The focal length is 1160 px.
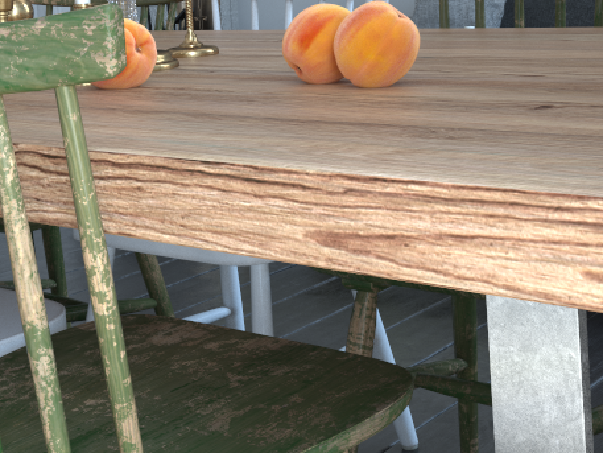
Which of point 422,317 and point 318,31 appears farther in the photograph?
point 422,317

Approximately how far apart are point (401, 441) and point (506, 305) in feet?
3.80

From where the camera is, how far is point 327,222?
0.74m

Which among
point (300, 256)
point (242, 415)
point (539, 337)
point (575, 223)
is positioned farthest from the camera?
point (242, 415)

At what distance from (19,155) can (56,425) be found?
0.67 feet

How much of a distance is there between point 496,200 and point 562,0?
1208mm

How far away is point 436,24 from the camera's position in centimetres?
530

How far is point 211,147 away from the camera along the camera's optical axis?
84 cm

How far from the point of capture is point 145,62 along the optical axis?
4.20 ft

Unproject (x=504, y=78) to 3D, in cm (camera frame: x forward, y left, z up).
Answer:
(118, -21, 15)

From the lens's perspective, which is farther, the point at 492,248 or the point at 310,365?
the point at 310,365

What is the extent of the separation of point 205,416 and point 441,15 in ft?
3.15

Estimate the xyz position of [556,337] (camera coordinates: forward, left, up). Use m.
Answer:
(0.95, -0.20, -0.08)

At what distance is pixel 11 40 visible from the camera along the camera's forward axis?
30.8 inches

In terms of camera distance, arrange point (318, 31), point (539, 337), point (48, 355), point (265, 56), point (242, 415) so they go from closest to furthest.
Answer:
point (48, 355) → point (539, 337) → point (242, 415) → point (318, 31) → point (265, 56)

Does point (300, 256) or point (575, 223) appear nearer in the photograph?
point (575, 223)

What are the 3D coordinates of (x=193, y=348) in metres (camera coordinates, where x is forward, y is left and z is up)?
(1.28, 0.11, -0.12)

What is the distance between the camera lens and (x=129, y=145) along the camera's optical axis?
862 mm

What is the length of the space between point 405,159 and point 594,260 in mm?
160

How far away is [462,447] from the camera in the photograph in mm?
1999

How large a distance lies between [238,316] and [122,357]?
1346 millimetres

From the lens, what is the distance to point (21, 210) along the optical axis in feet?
2.78

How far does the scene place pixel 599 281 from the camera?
63 cm
